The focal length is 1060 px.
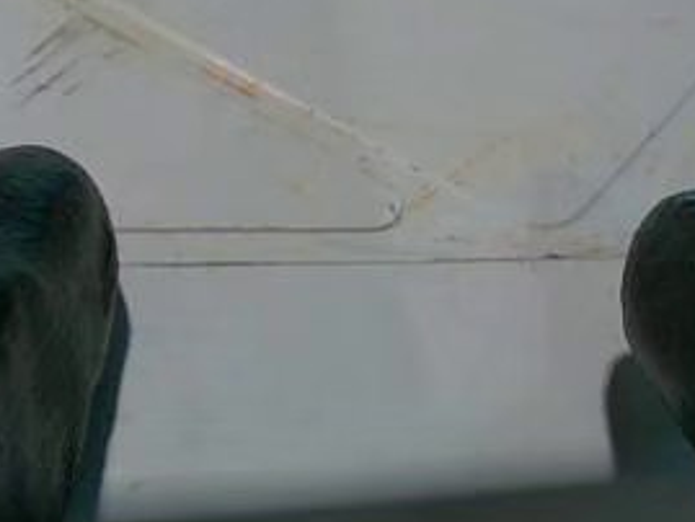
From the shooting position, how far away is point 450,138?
14.2 cm

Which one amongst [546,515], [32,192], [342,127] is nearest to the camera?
[32,192]

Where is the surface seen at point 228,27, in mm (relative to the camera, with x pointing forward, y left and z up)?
(146, 17, 33)

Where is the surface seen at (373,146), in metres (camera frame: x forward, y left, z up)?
(0.137, -0.003, 0.015)

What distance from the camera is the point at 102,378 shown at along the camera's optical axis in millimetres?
104

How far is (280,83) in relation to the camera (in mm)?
141

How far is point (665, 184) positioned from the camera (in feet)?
0.48

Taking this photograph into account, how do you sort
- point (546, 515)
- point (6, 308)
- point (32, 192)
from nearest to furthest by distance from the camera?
1. point (6, 308)
2. point (32, 192)
3. point (546, 515)

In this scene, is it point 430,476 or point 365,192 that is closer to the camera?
point 430,476

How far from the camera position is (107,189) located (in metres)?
0.12

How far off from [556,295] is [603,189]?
2.3cm

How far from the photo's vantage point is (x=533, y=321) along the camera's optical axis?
0.12 m

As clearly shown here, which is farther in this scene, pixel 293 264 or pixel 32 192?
pixel 293 264

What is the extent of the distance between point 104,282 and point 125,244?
0.045ft

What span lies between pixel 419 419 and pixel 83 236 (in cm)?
3.9

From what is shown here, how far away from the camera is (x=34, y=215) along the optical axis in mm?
92

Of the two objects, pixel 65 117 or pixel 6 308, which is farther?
pixel 65 117

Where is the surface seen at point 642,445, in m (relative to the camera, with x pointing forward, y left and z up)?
(0.116, -0.032, -0.020)

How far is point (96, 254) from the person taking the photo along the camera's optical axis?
0.329ft

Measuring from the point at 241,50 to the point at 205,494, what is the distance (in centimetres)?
6.7

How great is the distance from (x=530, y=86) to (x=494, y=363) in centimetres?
5.3

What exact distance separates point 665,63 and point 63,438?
0.382 feet

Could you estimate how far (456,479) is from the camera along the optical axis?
4.27 inches
